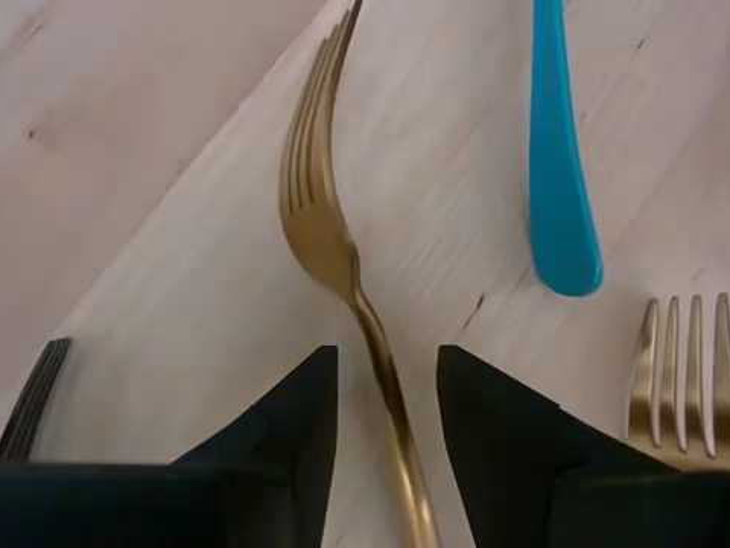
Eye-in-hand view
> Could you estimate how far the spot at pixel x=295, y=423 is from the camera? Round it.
Around 3 inches.
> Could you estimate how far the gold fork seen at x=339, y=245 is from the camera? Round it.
Around 4 inches.
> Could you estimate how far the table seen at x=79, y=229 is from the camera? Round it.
Around 4 inches.
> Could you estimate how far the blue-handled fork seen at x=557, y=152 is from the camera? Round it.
Around 4 inches.
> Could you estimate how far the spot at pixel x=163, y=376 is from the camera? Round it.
Around 4 inches.
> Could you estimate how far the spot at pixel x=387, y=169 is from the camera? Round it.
Around 5 inches.
